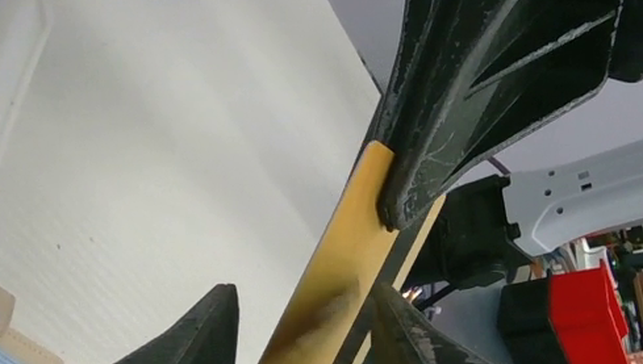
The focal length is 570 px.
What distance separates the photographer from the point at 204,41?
450mm

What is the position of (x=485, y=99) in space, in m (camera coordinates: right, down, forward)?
(0.043, -0.021, 0.150)

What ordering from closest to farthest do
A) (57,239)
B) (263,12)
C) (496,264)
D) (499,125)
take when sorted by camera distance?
(499,125) → (57,239) → (496,264) → (263,12)

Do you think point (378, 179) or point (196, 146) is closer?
point (378, 179)

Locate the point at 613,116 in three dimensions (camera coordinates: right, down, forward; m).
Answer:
(0.371, -0.083, 0.734)

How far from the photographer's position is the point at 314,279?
0.14 m

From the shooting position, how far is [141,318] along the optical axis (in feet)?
1.04

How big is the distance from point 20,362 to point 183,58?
246mm

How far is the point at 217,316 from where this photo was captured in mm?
112

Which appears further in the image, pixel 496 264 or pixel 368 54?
pixel 368 54

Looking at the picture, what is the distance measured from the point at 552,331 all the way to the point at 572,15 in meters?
0.70

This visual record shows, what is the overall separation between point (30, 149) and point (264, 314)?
19.7cm

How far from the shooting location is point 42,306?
0.887 feet

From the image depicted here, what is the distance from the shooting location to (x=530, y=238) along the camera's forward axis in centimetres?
46.6

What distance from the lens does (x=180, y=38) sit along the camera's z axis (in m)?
0.42

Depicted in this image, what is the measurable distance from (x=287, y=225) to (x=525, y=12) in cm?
33.9

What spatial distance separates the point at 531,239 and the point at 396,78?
36.9 centimetres

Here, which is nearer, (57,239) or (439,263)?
(57,239)

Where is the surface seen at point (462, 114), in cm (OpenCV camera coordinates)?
(3.5, -1.6, 14.3)

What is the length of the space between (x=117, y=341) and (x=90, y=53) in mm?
173

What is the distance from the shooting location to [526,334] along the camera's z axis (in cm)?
78.3

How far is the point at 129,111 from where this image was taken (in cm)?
35.9

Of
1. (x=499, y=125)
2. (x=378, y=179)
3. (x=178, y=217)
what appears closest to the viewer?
(x=378, y=179)
